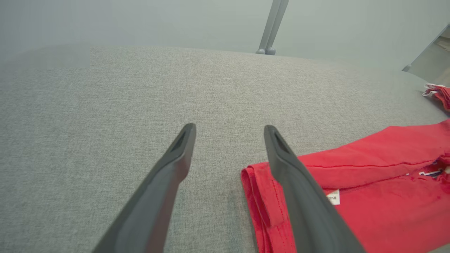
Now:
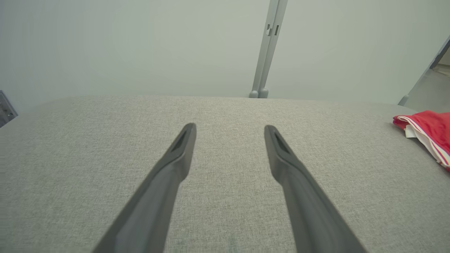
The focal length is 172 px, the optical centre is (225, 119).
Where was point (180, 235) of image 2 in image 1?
[218, 187]
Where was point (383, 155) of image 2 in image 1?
[399, 118]
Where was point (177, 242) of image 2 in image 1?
[216, 193]
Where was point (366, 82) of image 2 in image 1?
[374, 47]
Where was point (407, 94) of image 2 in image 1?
[410, 64]
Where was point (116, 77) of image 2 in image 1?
[109, 25]
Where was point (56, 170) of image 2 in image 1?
[67, 122]
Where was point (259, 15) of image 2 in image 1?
out of view
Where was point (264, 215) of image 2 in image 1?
hidden
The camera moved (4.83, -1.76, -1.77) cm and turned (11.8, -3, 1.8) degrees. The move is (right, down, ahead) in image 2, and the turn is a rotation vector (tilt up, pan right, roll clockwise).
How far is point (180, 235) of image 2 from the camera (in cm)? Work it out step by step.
Match in image 1: (218, 187)
Lens distortion: small
Corrected for the turn = (218, 187) rotated by (-11.8, 3, -1.8) degrees = (230, 232)
Parallax in x = 230 − 180 = 50 px
Pixels from centre = 230 − 225 = 5 px
Depth = (focal length × move right − pixels from centre × move ahead) ÷ parallax = (172 × 4.83 − 5 × (-1.77)) ÷ 50 = (830.76 − (-8.85)) ÷ 50 = 839.61 ÷ 50 = 16.8 cm
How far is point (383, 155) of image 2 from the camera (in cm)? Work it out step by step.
Match in image 1: (399, 118)
Lens distortion: too large to triangulate
Depth ≈ 28.3 cm
